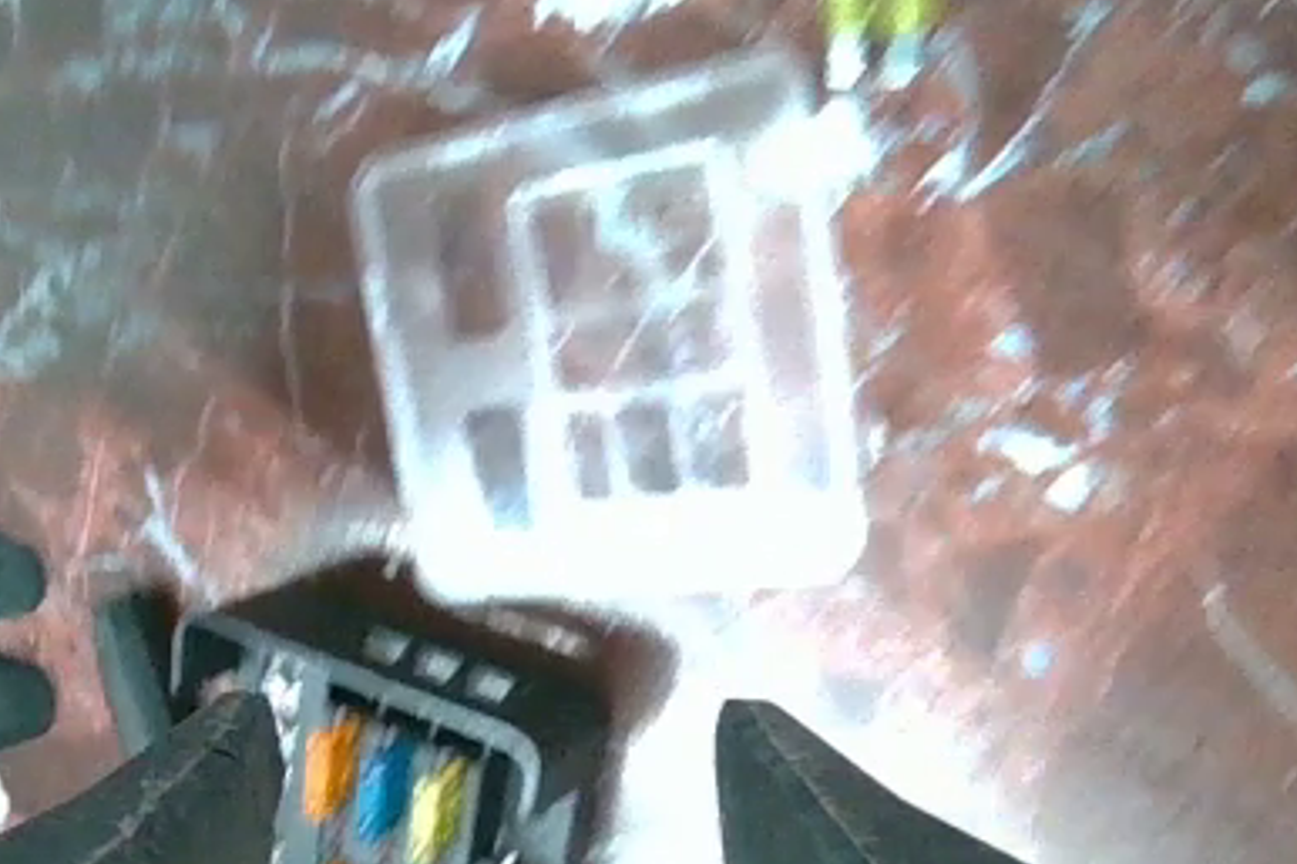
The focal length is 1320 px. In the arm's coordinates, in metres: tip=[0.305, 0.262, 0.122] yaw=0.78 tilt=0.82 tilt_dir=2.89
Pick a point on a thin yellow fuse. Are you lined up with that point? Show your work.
Thin yellow fuse: at (438, 798)
Where the gripper would land if lowered straight down: (726, 568)
Offset right in the image: about -0.056 m
Offset up in the image: about -0.049 m
Image right, in the arm's axes = (cos(yaw), sin(yaw)) = (cos(0.78), sin(0.78)) = (0.711, 0.703)
Image up, in the arm's axes = (-sin(yaw), cos(yaw)) = (-0.703, 0.711)
Move = offset right * image right + offset up * image up = -0.056 * (0.711, 0.703) + (-0.049) * (-0.703, 0.711) = (-0.005, -0.074) m
New position = tip + move = (0.305, 0.262) + (-0.005, -0.074) = (0.300, 0.188) m
Length of the move = sqrt((-0.005)^2 + (-0.074)^2) = 0.074 m
Lined up (within 0.02 m)? 0.074 >= 0.02, so no
